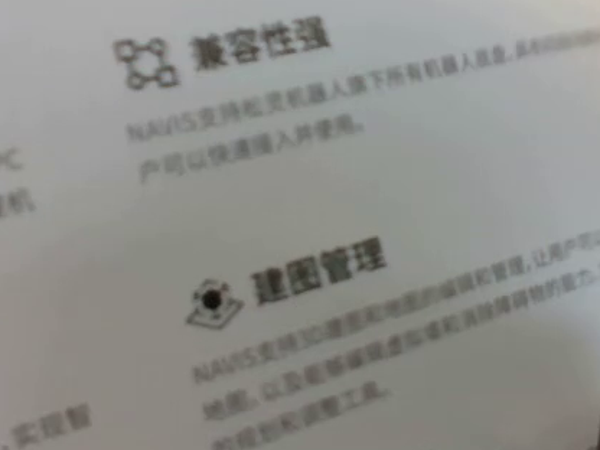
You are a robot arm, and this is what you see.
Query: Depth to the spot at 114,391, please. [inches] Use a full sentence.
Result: The spot at 114,391 lies at roughly 4.7 in from the camera.
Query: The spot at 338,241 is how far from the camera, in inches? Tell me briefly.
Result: The spot at 338,241 sits 5.2 in from the camera.
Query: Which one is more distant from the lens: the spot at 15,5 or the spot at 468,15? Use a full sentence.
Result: Checking the spot at 15,5 against the spot at 468,15, the farther from the camera turns out to be the spot at 468,15.
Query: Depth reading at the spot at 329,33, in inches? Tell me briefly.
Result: The depth at the spot at 329,33 is 5.3 in.
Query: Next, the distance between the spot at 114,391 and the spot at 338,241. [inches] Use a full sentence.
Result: The spot at 114,391 and the spot at 338,241 sit about 1.5 in from each other.
